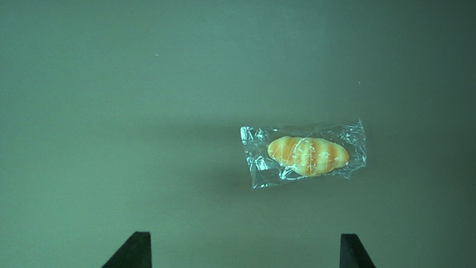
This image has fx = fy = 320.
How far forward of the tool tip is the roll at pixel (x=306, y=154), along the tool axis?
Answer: 339 mm
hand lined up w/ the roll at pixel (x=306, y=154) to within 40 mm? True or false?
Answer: false
